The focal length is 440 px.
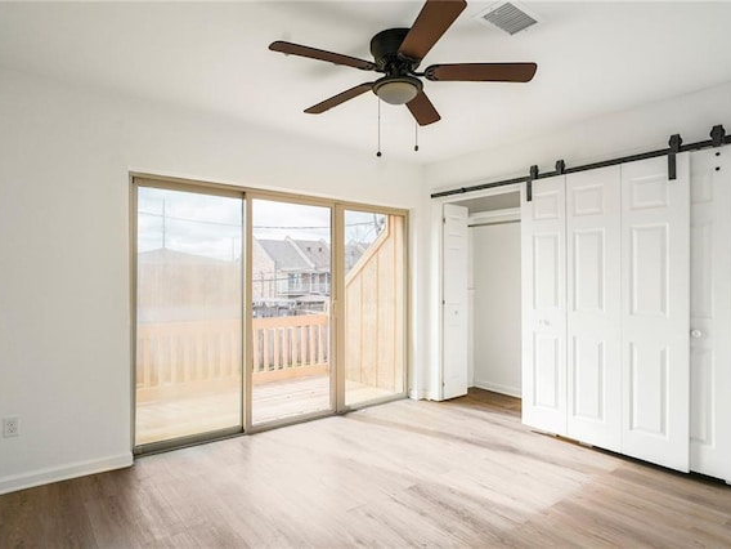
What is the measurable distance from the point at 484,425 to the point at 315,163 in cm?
289

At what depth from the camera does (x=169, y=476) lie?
2969 mm

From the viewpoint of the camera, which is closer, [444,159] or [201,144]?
[201,144]

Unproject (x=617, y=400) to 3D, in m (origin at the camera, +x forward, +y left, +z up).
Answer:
(3.41, -1.92, -0.96)

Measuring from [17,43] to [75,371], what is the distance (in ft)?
6.58

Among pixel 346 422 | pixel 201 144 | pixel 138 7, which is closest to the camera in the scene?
pixel 138 7

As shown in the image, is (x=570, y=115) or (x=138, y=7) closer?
(x=138, y=7)

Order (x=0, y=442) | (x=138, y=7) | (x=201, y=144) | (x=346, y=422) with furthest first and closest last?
(x=346, y=422) → (x=201, y=144) → (x=0, y=442) → (x=138, y=7)

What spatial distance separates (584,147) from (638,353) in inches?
66.2

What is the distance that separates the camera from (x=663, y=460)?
3.16 meters

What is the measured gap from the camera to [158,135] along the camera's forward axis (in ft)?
10.7

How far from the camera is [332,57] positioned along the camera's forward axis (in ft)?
6.80

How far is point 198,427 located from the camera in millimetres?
3611

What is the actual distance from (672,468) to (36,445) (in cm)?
427

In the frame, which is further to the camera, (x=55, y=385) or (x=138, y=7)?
(x=55, y=385)

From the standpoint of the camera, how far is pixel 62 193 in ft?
9.49

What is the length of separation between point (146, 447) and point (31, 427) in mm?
802

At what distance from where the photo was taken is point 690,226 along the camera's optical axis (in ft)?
10.1

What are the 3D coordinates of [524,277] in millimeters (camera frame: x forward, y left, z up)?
(4035, -1441, -29)

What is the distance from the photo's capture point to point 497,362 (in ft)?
17.6

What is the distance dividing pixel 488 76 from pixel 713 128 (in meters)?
1.79

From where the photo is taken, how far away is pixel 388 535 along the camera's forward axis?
2.30m

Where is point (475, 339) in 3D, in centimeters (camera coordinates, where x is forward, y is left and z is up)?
(559, -139, -82)
